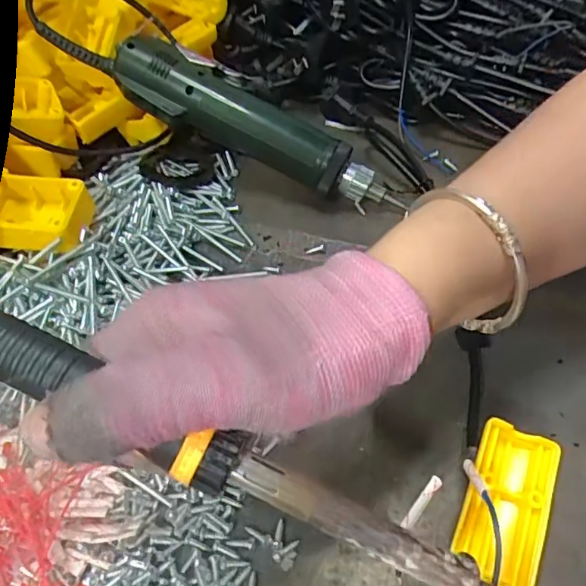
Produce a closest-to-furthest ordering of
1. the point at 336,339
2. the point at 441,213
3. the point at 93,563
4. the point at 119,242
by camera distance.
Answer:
the point at 336,339 < the point at 441,213 < the point at 93,563 < the point at 119,242

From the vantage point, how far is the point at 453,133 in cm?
46.6

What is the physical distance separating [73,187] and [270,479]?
0.257 m

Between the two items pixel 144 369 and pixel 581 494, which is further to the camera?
pixel 581 494

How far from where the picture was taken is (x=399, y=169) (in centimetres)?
42.1

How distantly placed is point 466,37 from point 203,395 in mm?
459

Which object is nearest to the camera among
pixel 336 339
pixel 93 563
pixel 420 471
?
pixel 336 339

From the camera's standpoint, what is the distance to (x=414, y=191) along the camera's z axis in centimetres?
41.3

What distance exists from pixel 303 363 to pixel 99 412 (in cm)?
5.9

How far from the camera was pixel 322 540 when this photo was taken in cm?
25.2

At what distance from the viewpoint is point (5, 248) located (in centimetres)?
34.8

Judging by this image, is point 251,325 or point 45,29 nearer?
point 251,325

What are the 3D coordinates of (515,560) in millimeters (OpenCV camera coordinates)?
(90, 108, 212)

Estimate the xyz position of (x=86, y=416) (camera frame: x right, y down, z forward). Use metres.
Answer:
(-0.057, 0.034, 0.144)

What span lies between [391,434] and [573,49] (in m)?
0.393

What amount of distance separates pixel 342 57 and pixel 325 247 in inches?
8.43

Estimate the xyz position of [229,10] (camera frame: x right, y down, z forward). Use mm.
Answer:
(-59, -259, 481)

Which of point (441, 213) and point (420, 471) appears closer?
point (441, 213)

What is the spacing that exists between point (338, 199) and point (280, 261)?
3.17 inches

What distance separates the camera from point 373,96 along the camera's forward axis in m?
0.479

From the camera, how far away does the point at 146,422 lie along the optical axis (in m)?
0.145

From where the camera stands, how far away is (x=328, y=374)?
166 millimetres

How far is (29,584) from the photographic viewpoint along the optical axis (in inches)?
8.97
